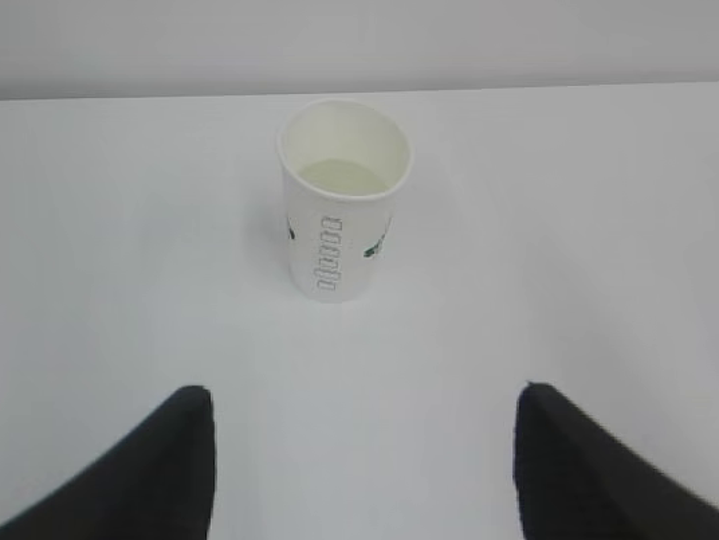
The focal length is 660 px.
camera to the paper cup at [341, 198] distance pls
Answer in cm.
34.7 centimeters
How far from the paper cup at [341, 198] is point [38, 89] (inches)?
15.3 inches
